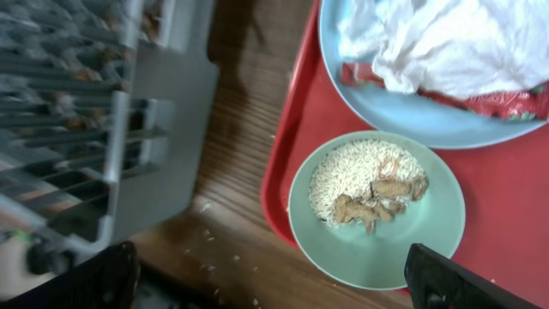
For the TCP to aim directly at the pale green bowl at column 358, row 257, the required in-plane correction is 7.5 cm right and 11.1 cm down.
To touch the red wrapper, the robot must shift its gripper 16.3 cm right, 2.3 cm up and 11.2 cm forward.
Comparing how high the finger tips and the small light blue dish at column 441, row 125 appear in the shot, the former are lower.
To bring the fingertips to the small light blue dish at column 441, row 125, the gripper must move 13.0 cm right, 0.2 cm up and 13.3 cm forward.
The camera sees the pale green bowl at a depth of 24.1 cm.
